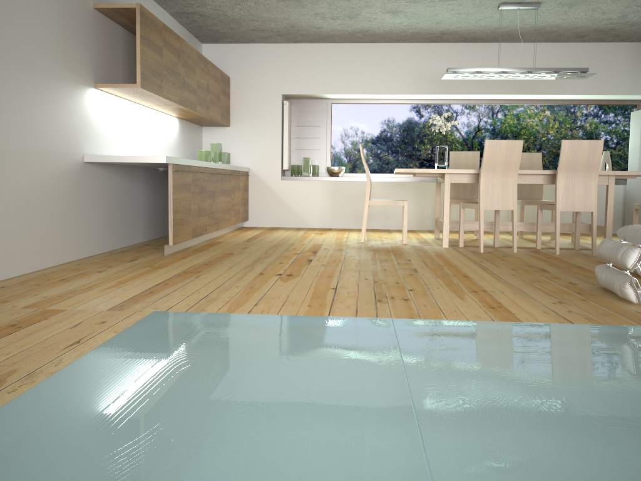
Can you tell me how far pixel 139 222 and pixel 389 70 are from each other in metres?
3.82

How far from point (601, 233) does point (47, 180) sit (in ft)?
15.9

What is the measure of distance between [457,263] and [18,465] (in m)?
3.58

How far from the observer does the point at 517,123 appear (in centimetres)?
765

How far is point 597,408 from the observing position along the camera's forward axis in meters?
1.53

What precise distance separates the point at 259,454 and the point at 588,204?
4521 millimetres

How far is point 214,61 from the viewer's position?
293 inches

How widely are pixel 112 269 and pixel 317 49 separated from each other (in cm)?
462

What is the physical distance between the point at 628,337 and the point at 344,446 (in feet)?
5.04

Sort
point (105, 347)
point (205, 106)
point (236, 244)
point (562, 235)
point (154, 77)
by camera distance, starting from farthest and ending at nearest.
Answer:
point (562, 235), point (205, 106), point (236, 244), point (154, 77), point (105, 347)

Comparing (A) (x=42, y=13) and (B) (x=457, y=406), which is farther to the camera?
(A) (x=42, y=13)

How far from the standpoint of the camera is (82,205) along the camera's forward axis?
4.29 m

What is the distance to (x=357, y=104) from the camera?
7.78 metres

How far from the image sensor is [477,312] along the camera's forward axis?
2660 millimetres

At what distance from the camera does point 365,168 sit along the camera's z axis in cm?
569

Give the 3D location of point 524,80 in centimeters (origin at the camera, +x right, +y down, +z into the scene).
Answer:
(265, -186, 719)

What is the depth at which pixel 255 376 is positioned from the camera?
174 centimetres

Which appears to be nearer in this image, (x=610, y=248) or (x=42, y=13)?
(x=610, y=248)

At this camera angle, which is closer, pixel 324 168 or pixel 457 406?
pixel 457 406

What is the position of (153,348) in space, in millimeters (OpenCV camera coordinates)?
(-607, 454, 2020)

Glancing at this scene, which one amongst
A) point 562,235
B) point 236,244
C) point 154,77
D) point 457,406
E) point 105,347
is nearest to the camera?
point 457,406

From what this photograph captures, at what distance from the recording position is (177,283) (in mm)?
3314

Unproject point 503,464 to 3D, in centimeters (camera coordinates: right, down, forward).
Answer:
(40, 53, 122)
